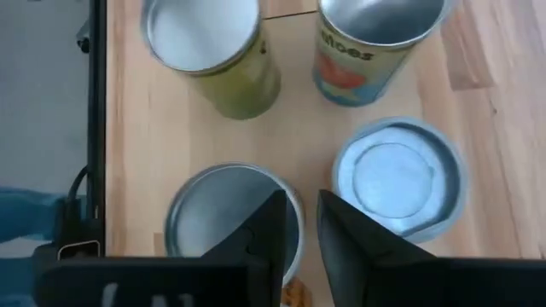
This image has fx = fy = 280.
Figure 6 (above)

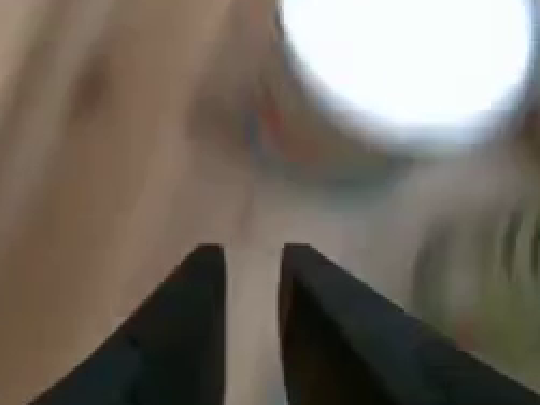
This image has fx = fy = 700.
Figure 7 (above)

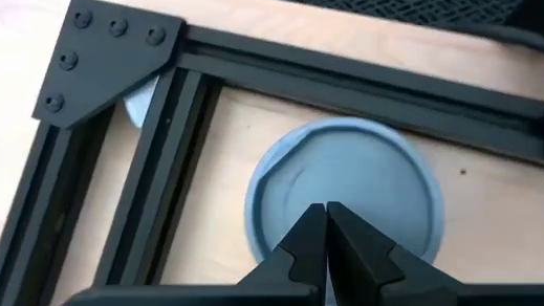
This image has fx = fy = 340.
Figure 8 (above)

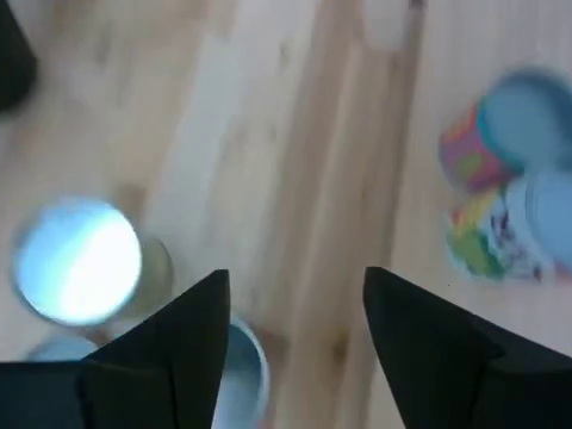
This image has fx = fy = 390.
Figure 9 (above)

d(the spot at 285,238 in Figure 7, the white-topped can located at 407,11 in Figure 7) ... 4.2 in
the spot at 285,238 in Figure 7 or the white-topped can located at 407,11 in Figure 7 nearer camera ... the white-topped can located at 407,11 in Figure 7
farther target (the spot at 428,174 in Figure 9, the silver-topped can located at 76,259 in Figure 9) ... the spot at 428,174 in Figure 9
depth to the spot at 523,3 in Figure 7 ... 6.9 in
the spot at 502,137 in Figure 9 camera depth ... 9.2 in
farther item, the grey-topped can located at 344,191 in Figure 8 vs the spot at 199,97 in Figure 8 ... the spot at 199,97 in Figure 8
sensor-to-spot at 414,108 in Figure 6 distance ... 10.1 in
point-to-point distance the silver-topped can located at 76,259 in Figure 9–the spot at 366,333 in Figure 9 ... 8.2 in
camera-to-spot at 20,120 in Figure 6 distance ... 47.4 in
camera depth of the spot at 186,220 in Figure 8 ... 6.4 in
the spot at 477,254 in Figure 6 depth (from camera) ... 9.7 in
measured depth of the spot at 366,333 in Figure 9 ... 11.7 in
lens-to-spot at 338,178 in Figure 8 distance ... 4.5 in
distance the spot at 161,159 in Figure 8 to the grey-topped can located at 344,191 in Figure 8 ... 3.1 in
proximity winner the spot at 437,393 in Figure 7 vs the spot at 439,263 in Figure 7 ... the spot at 437,393 in Figure 7
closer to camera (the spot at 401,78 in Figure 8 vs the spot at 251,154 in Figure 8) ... the spot at 401,78 in Figure 8
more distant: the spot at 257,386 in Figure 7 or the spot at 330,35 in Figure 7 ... the spot at 257,386 in Figure 7
